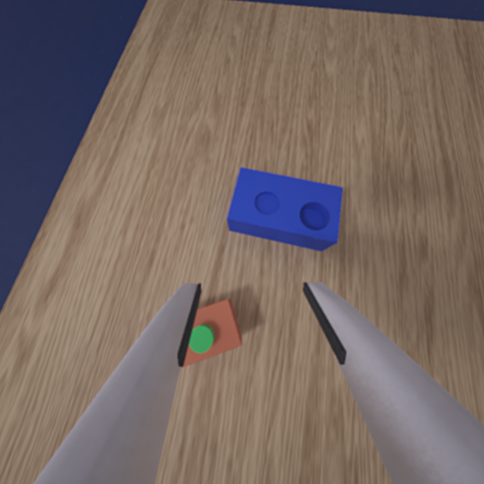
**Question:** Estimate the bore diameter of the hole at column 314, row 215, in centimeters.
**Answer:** 3.3

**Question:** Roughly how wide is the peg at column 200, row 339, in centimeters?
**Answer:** 2.0

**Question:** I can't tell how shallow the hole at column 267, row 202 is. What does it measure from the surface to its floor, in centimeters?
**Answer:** 0.7

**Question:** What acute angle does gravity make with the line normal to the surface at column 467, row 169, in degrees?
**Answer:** 0

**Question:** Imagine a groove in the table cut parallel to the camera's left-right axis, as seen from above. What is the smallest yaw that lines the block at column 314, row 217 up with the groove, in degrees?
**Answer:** 13

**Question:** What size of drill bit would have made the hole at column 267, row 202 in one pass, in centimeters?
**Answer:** 2.8

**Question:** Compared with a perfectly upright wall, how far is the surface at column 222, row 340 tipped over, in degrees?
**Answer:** 90

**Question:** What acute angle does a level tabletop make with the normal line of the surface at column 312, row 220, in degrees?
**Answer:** 90

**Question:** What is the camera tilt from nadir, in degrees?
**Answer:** 13

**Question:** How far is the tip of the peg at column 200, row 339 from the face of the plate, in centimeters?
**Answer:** 1.2

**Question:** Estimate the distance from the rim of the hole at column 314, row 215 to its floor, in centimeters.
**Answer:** 2.0

